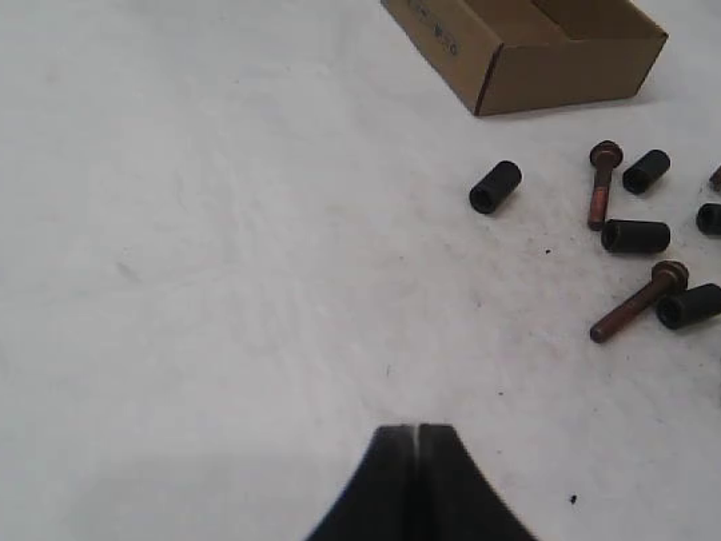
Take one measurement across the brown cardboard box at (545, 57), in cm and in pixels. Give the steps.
Actual size ~ 16.3 cm
Opposite edges: (425, 57), (656, 57)
Size in pixels = 656 - 425 = 231 px
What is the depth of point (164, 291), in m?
0.288
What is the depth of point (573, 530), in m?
0.254
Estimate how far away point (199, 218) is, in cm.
32.2
